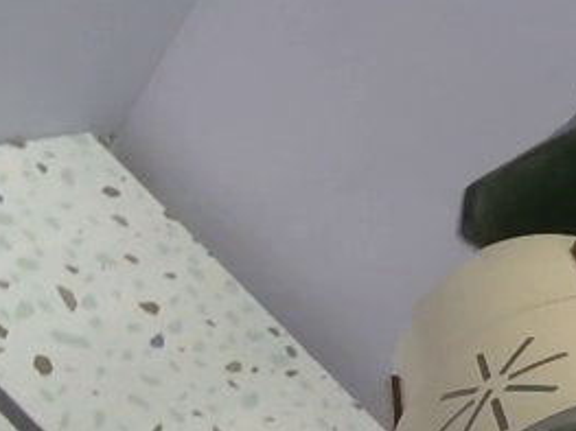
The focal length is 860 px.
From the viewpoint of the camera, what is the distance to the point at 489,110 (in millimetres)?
761

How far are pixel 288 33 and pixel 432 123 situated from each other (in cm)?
16.7

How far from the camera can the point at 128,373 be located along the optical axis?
2.329 ft

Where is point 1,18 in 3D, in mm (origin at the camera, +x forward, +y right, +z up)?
(735, -214, 147)

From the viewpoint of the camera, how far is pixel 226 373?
77.3cm

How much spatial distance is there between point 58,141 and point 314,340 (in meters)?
0.310

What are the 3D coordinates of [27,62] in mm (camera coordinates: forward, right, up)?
(792, -212, 124)

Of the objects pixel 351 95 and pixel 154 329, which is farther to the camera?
pixel 351 95

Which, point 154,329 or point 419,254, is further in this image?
point 419,254

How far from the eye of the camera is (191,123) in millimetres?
932

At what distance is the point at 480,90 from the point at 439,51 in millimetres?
52

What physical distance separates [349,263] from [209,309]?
145 mm

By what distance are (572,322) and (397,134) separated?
27.67 inches

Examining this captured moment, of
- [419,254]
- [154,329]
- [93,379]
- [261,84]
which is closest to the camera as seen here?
[93,379]

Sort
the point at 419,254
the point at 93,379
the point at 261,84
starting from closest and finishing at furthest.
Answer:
the point at 93,379 < the point at 419,254 < the point at 261,84

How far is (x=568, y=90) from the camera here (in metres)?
0.722

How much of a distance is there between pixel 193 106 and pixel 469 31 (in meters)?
0.305

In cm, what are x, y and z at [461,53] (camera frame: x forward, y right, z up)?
(76.6, 15.3, 14.3)

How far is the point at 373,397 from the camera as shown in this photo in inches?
33.59

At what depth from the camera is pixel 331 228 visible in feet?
2.845

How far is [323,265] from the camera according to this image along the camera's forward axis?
2.891ft

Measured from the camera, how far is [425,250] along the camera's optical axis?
2.685 ft

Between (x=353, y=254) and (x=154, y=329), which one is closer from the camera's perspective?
(x=154, y=329)
